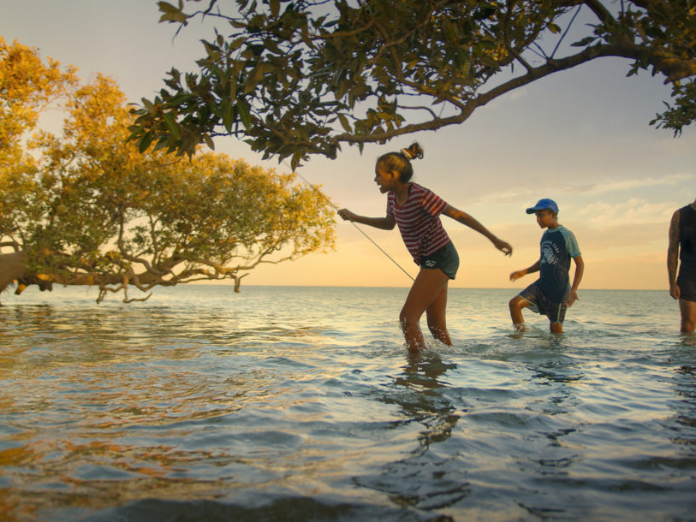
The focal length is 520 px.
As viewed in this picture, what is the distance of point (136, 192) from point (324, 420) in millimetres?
16318

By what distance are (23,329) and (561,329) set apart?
1007 cm

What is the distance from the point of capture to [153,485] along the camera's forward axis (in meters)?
2.20

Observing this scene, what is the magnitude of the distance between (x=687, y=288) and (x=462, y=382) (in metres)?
4.49

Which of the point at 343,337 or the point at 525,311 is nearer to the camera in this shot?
the point at 343,337

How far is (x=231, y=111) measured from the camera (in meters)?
3.75

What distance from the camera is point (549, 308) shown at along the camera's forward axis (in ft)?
25.8

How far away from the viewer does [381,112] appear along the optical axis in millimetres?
4940

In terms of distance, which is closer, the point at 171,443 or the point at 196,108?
the point at 171,443

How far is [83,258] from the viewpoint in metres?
18.1

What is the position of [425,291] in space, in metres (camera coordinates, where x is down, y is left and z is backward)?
(0.32, -0.82, -5.44)

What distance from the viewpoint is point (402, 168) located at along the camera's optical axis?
5.28m

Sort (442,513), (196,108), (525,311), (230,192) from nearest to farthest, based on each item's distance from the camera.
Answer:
(442,513) < (196,108) < (230,192) < (525,311)

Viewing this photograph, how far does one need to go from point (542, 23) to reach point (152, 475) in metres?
5.22

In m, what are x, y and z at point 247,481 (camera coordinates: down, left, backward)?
(0.95, 0.43, -2.26)

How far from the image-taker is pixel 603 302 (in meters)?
38.9

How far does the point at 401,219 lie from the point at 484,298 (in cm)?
5283

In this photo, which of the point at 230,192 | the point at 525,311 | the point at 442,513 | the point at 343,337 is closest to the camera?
the point at 442,513

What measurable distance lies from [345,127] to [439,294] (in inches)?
87.8

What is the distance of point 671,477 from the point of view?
2.23m

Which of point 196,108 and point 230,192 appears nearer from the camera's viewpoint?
point 196,108

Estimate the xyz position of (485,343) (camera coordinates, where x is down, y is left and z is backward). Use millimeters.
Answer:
(1235, -2065, -7654)

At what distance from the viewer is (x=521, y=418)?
3.25m
